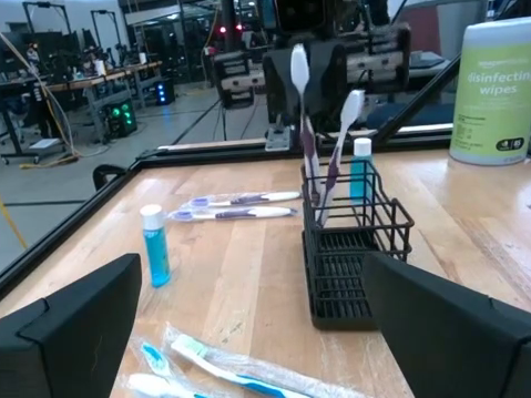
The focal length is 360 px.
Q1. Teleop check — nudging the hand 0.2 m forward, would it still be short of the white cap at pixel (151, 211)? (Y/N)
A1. Y

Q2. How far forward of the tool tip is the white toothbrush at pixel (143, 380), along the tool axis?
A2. 0.118 m

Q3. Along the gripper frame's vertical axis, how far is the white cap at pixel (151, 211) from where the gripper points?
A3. 0.085 m down

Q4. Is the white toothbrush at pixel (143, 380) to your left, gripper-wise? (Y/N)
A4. Y

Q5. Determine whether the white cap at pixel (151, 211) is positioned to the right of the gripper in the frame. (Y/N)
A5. N

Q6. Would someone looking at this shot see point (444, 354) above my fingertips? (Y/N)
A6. N

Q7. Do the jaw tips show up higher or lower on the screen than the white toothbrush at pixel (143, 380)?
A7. higher

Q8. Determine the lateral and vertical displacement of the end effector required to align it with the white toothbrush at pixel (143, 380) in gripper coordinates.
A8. 0.068 m left; 0.172 m down

